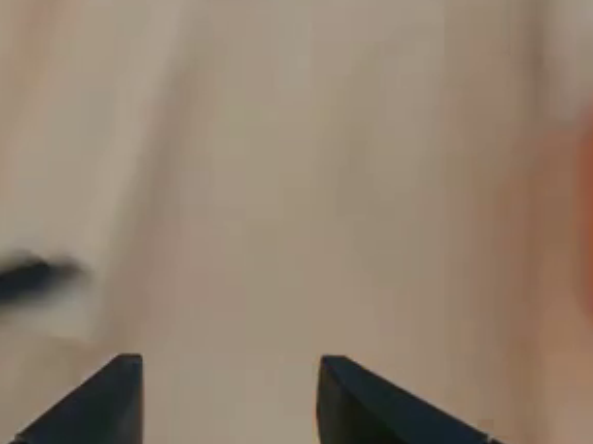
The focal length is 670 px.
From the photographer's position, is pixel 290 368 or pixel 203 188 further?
pixel 203 188

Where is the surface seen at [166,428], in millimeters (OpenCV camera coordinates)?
(-37, 59, 185)

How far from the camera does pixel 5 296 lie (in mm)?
188

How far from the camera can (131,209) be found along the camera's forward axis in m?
0.212

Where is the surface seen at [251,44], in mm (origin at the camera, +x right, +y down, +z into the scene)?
(-18, -65, 253)

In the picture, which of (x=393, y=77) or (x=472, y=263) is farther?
(x=393, y=77)

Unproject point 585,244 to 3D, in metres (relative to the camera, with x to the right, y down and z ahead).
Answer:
(0.094, 0.008, 0.244)

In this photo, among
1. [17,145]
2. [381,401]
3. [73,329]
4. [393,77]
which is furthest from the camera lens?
[393,77]

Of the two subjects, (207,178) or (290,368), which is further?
(207,178)

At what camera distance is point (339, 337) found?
8.24 inches

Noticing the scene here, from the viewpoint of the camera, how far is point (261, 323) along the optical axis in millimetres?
205

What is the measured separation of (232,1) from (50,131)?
0.088 metres

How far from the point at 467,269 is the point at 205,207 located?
87mm

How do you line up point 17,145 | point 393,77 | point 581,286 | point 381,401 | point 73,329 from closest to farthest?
point 381,401 < point 73,329 < point 17,145 < point 581,286 < point 393,77

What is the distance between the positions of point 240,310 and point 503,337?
0.082 meters

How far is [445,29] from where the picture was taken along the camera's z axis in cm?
27.5

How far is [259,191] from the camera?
0.226 m

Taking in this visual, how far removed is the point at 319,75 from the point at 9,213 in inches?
4.74

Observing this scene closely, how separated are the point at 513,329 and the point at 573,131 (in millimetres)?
84

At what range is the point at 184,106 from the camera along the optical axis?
23.4cm

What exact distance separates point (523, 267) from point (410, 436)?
16.7 cm

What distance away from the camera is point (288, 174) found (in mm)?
231

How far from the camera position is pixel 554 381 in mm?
219
